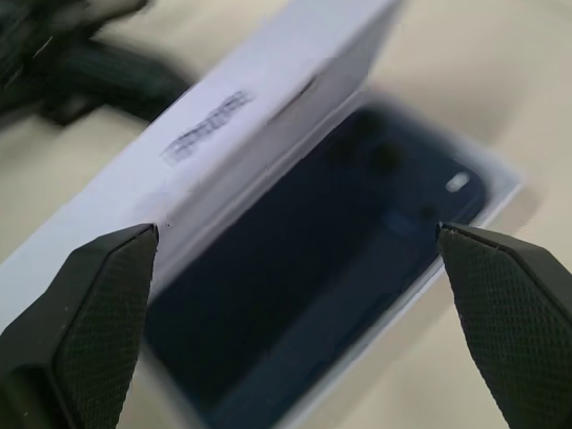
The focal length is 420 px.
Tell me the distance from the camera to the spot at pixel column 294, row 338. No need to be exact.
17 cm
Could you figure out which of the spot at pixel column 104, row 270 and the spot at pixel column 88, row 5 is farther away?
the spot at pixel column 88, row 5
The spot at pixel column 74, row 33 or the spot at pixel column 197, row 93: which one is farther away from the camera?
the spot at pixel column 74, row 33
